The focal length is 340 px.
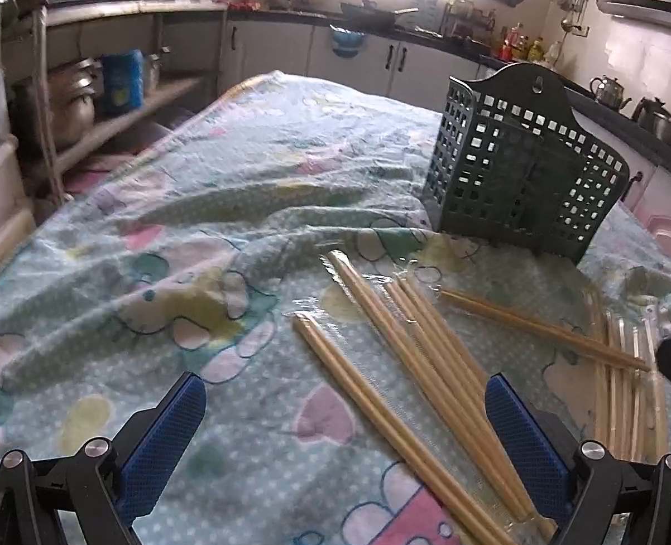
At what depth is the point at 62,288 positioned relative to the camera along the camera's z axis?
157mm

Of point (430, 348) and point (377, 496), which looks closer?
point (377, 496)

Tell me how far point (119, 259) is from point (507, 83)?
0.34m

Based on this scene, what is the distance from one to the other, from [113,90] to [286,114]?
73.3 cm

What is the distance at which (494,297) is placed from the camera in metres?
0.22

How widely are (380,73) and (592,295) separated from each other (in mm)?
1555

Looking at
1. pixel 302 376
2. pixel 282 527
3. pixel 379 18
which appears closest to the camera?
pixel 282 527

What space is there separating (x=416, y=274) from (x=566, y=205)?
0.547 feet

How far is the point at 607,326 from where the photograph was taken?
223 millimetres

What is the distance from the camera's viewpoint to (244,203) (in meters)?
0.25

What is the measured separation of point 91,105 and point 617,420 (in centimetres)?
105.5

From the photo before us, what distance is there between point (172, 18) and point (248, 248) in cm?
177.8

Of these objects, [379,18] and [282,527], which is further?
[379,18]

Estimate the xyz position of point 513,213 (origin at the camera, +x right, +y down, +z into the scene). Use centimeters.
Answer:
(15.3, -5.1, 26.5)

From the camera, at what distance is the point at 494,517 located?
0.11 meters

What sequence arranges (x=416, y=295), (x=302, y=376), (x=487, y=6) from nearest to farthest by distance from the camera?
1. (x=302, y=376)
2. (x=416, y=295)
3. (x=487, y=6)

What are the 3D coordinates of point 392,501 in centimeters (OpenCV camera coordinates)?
(2.2, 9.2, 11.5)

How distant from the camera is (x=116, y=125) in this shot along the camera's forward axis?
751 mm

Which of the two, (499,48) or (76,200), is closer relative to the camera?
(76,200)

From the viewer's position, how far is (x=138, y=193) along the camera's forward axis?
0.25 metres

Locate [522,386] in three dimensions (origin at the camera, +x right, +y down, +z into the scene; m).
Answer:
(0.108, 0.065, 0.170)

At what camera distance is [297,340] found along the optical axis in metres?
0.17

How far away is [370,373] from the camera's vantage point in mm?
165
